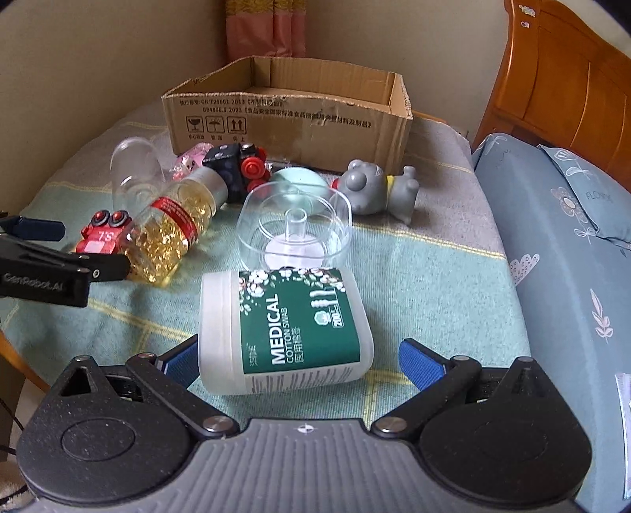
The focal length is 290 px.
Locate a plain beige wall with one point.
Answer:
(98,59)

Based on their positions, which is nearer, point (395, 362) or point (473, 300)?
point (395, 362)

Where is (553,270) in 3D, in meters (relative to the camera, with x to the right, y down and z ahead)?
(0.493, -0.002, 0.432)

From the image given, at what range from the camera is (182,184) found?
20.1 centimetres

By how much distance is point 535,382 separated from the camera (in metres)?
0.07

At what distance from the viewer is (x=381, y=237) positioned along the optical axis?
0.24 meters

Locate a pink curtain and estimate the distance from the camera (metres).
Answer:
(266, 29), 0.600 metres

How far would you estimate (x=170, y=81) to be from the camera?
21.28 inches

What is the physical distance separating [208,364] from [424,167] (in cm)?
31.9

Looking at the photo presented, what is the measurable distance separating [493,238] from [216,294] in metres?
0.26

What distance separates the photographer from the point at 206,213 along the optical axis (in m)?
0.21

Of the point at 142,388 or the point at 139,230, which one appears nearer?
the point at 142,388

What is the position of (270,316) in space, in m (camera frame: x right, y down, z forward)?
(-0.018, 0.021, 0.138)

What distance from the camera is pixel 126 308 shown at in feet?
0.58

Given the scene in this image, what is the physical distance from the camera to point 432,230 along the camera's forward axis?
250 mm

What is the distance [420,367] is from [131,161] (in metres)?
0.29

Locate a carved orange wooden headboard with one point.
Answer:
(559, 79)

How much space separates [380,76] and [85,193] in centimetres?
45.5

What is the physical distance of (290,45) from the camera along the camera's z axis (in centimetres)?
67.6

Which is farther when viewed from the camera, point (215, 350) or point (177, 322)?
point (177, 322)
